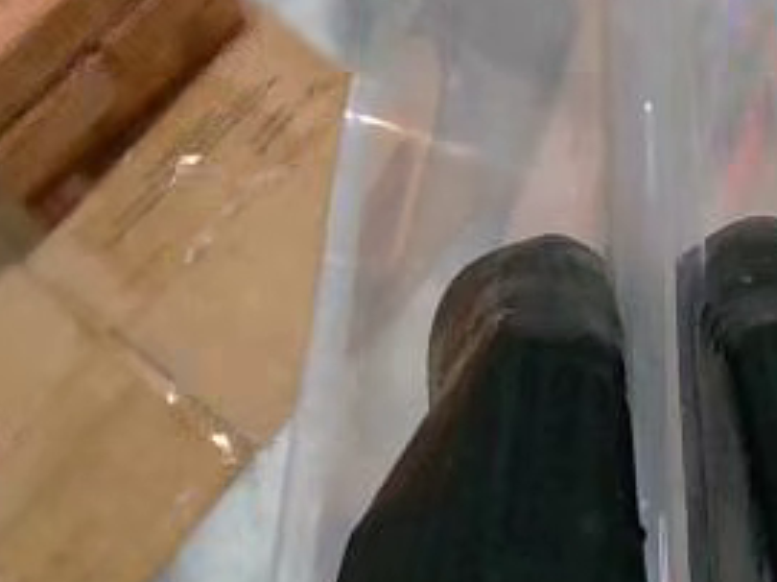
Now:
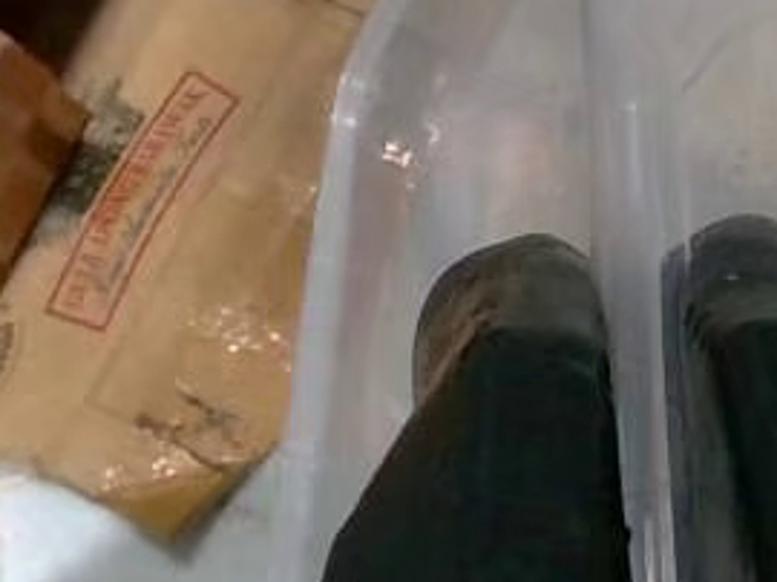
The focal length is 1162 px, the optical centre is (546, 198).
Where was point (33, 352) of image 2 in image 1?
out of view
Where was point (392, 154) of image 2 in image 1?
moved
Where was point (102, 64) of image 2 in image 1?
out of view
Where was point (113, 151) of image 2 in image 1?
out of view
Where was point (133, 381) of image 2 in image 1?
out of view
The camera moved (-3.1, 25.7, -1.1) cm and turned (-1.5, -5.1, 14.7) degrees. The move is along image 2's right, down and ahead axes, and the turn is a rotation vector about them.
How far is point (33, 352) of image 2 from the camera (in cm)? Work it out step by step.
In image 1: out of view, so can't triangulate
Depth ≈ 70.3 cm
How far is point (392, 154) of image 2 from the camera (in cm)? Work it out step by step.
In image 1: it moved, so can't triangulate
Depth ≈ 18.2 cm
